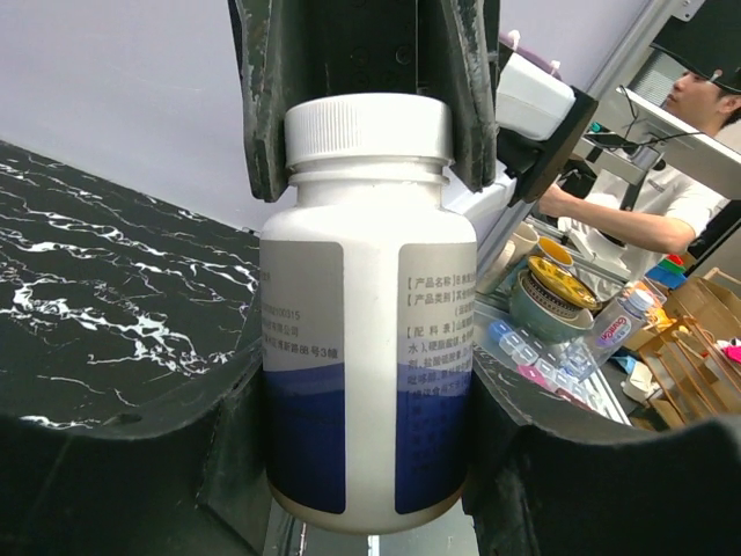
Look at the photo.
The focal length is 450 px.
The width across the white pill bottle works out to five centimetres.
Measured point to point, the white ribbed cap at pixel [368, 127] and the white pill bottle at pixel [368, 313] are four centimetres apart.
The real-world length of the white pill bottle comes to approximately nine centimetres.
